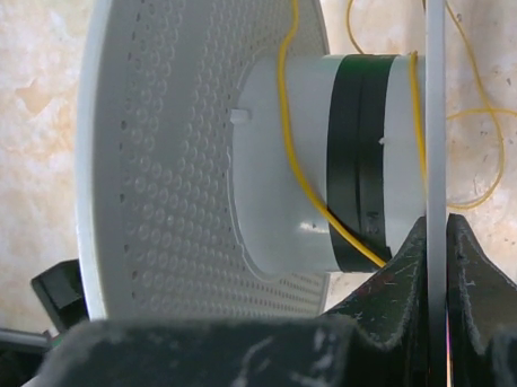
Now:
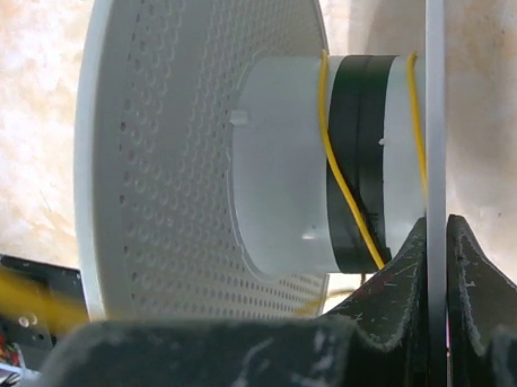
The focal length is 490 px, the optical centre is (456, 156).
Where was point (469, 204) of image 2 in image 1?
hidden
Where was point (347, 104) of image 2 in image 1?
moved
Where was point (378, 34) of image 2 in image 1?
hidden
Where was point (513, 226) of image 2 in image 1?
hidden
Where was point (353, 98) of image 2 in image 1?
moved
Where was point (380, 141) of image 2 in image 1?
moved
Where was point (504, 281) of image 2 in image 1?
on the gripper
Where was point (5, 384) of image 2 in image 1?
out of view
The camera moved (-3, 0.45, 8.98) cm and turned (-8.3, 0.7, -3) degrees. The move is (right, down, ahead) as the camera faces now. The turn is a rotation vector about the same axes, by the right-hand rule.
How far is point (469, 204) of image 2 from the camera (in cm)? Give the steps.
Match in image 1: hidden, so can't triangulate
Depth ≈ 30.2 cm
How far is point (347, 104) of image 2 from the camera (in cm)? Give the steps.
Match in image 1: it moved, so can't triangulate
Depth ≈ 16.2 cm
